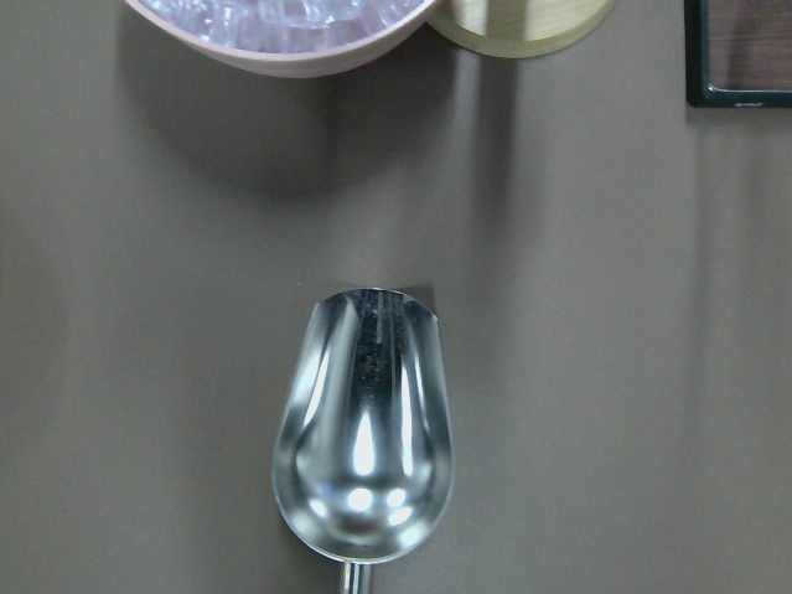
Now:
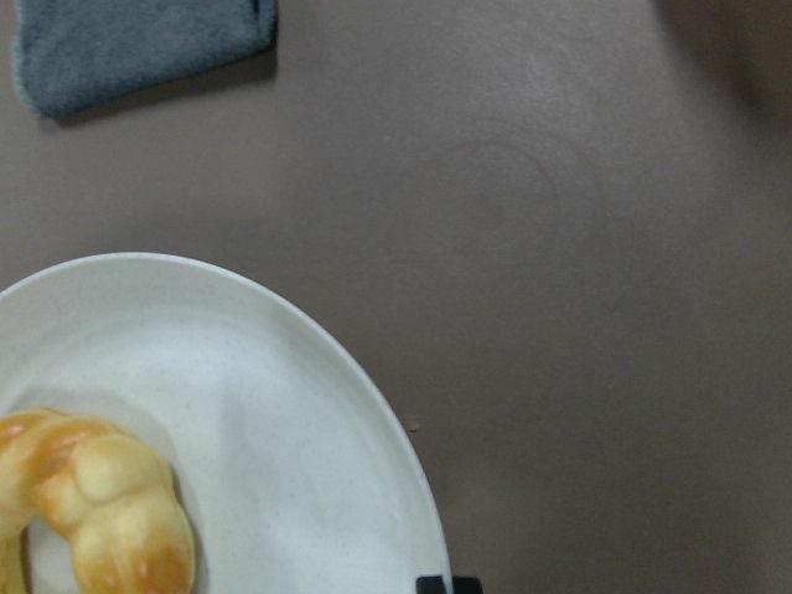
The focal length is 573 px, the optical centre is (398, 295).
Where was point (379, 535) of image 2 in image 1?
out of view
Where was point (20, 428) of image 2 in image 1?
out of view
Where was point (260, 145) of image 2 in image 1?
out of view
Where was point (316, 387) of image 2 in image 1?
out of view
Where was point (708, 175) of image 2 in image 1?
[124, 159]
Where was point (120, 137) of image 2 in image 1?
out of view
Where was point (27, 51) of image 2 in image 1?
out of view
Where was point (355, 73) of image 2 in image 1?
out of view
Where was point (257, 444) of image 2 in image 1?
out of view
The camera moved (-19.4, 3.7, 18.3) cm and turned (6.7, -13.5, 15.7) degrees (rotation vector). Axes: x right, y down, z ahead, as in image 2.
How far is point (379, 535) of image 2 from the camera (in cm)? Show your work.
Same point in image 1: out of view, so can't triangulate
Depth ≈ 17.3 cm
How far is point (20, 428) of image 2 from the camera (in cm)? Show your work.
Same point in image 1: out of view, so can't triangulate
Depth ≈ 18.3 cm
